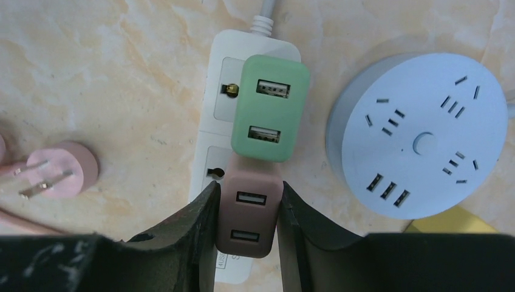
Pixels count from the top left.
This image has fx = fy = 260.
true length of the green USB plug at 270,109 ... 4.1 centimetres
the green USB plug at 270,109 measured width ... 2.6 centimetres
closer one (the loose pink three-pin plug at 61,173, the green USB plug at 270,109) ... the green USB plug
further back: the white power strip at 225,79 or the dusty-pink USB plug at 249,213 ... the white power strip
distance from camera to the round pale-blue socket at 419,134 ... 16.1 centimetres
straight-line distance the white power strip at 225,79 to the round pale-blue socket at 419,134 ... 12.3 centimetres
